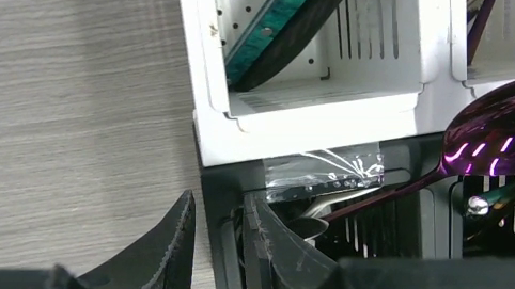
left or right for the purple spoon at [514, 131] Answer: right
